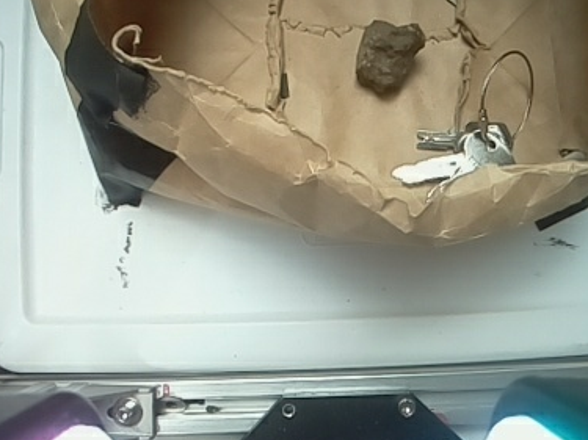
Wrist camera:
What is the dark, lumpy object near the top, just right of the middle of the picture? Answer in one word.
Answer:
Rock
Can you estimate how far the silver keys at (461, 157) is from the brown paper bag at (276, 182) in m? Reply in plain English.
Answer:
The distance is about 0.152 m.
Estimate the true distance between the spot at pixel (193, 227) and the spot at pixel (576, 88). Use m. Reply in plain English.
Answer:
0.225 m
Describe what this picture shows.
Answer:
A camera looks down at an open brown paper container on a white surface, with a brown rock-like lump and some silver keys on a ring inside it.
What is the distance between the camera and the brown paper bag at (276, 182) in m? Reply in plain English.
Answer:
The camera is 0.172 m from the brown paper bag at (276, 182).
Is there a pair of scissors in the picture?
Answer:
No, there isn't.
